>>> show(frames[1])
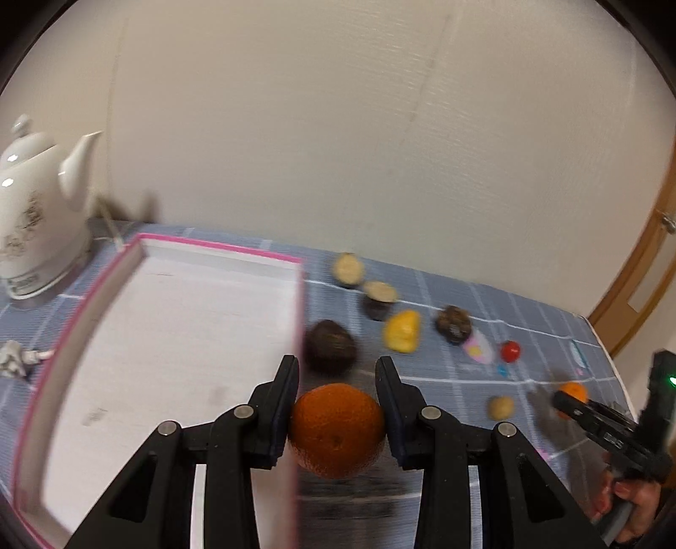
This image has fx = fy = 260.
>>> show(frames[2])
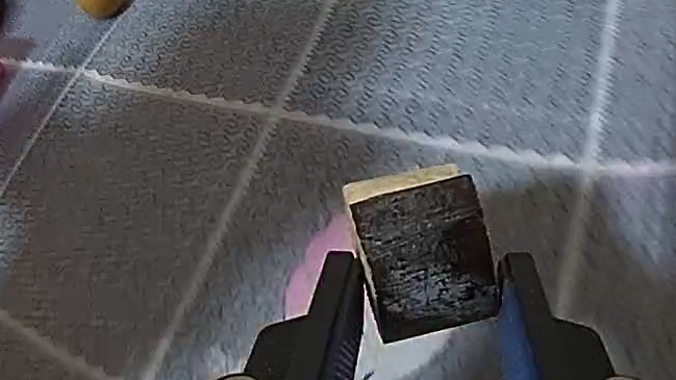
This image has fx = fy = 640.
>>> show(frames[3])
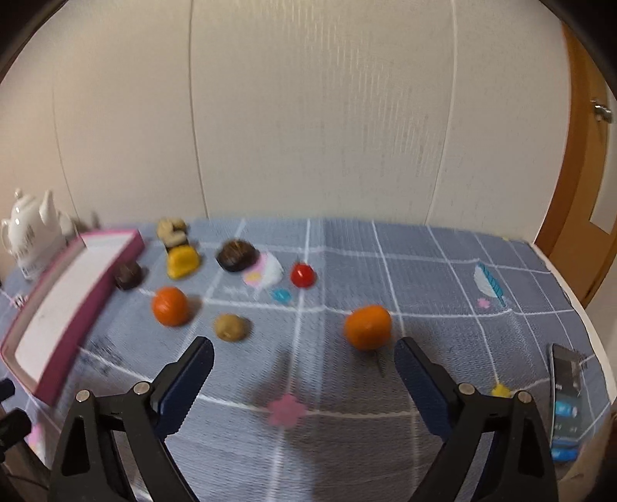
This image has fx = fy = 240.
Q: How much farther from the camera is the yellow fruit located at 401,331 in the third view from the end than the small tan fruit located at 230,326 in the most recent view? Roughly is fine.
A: 4 cm.
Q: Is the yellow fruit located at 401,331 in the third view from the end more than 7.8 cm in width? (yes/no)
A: No.
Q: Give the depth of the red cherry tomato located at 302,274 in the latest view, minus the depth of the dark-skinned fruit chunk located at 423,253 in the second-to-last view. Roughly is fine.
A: 14 cm.
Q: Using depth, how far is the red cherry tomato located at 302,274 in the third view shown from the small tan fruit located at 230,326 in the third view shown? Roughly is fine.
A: 10 cm.
